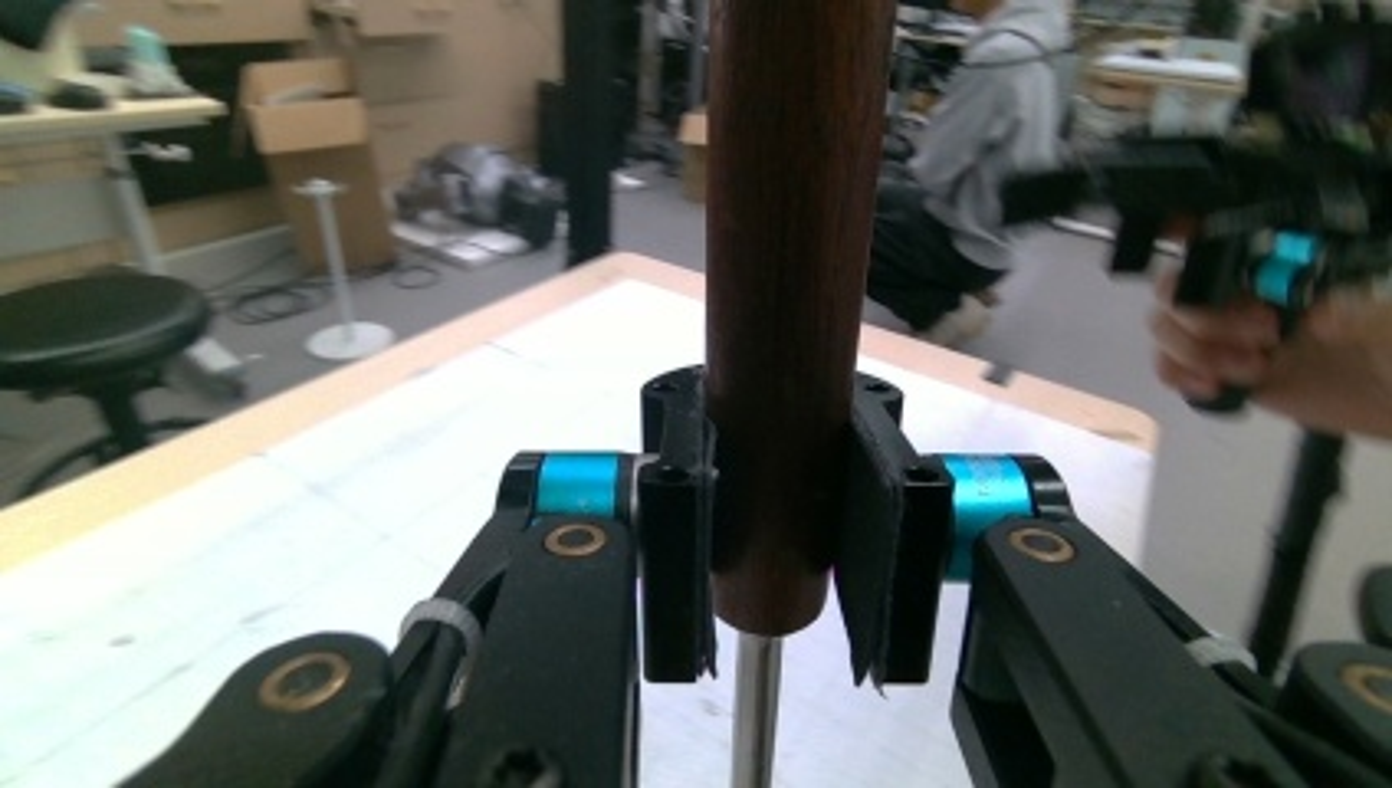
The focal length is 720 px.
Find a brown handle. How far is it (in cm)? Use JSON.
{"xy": [799, 50], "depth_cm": 7.2}
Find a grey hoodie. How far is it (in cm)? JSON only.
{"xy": [989, 139], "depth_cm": 174.1}
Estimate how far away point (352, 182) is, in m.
2.117
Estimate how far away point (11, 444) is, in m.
1.490
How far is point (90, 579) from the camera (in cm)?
37.0
